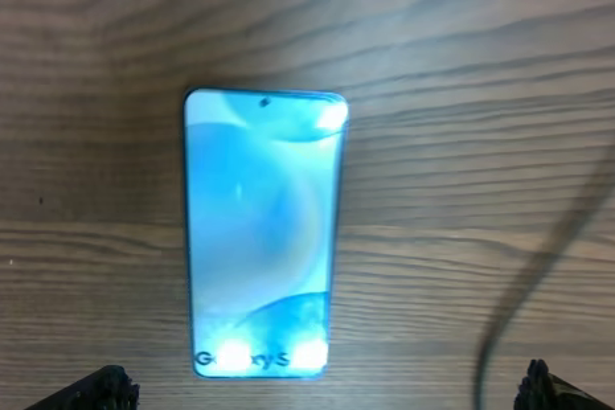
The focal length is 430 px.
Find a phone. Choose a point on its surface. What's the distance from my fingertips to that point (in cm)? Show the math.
Where the fingertips would meet: at (327, 391), depth ≈ 9.5 cm
Phone: at (265, 140), depth ≈ 20.2 cm
Forward = object depth − fingertip depth = 20.2 − 9.5 = 10.7 cm
Right of the fingertips ≈ -3.0 cm
Down from the fingertips ≈ -8.0 cm
Straight-line distance = √(forward² + right² + down²) = √(10.7² + (-3.0)² + (-8.0)²) = 13.7 cm
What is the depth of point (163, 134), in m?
0.205
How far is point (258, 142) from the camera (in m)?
0.202
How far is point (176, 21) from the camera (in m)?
0.190
